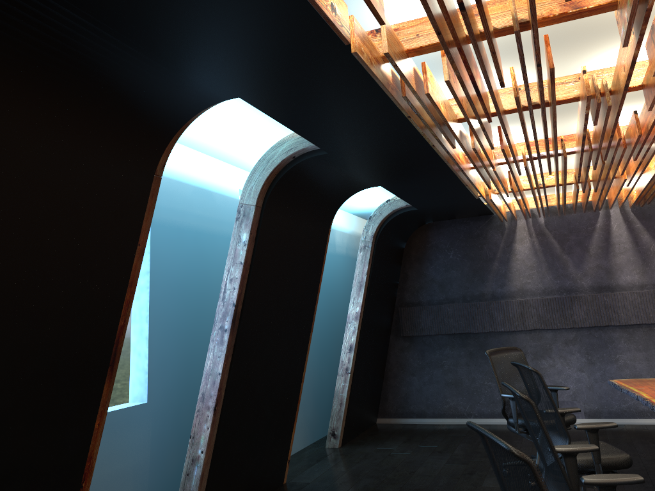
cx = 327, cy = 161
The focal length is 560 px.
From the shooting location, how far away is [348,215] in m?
10.7

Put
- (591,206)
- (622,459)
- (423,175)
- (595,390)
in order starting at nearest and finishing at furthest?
(622,459) < (423,175) < (595,390) < (591,206)

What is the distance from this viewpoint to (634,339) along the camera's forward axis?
7810 millimetres

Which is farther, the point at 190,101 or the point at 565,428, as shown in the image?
the point at 565,428

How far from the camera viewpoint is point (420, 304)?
9.02m

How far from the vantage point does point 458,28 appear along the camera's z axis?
2.75 metres

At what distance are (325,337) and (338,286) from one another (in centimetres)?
109

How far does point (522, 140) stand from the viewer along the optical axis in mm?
6732

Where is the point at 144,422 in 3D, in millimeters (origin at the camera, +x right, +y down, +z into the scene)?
(-1585, 2265, 4868)

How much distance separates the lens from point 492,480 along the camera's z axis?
18.3 ft

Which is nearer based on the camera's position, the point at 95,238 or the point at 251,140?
the point at 95,238

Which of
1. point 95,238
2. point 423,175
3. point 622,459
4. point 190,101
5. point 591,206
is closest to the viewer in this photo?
point 95,238

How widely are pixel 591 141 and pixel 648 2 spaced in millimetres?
3072

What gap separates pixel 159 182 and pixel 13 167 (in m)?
1.09

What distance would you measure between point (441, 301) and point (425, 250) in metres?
0.83

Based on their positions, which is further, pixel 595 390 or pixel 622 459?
pixel 595 390

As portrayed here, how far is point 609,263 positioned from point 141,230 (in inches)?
277

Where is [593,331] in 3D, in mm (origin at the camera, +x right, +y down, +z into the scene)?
(3808, 2432, 8018)

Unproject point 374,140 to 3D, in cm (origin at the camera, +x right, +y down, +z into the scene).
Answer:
(38, -17, 457)

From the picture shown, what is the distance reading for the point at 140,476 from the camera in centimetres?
472

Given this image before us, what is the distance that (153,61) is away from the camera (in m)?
2.97

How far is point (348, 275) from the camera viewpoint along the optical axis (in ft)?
33.3

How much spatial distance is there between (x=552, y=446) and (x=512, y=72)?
2.13 meters
